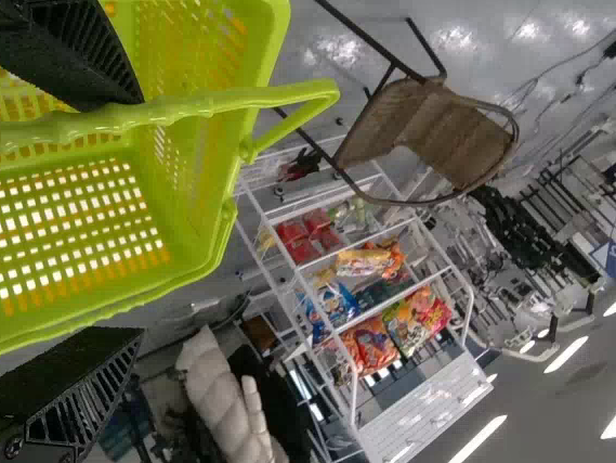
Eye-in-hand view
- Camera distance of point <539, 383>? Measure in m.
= 6.66
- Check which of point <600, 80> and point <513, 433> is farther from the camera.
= point <513, 433>
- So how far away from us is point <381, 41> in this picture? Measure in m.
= 1.86
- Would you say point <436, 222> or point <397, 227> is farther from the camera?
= point <436, 222>
